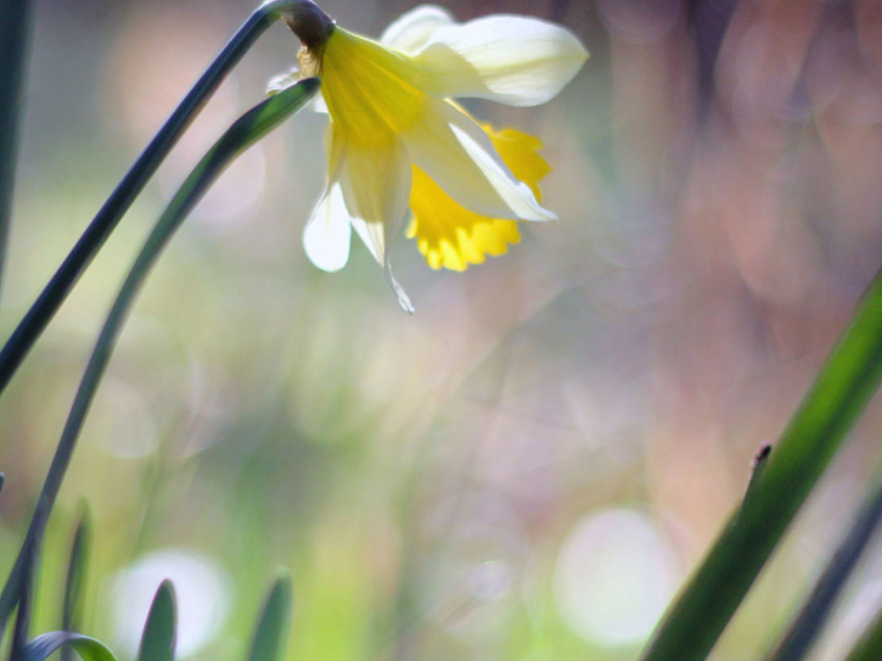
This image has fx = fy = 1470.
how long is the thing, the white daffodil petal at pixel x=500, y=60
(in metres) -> 0.033 m.
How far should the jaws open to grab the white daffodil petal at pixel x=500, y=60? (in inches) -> 0.6 in.
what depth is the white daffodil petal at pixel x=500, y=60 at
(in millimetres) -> 279 mm.
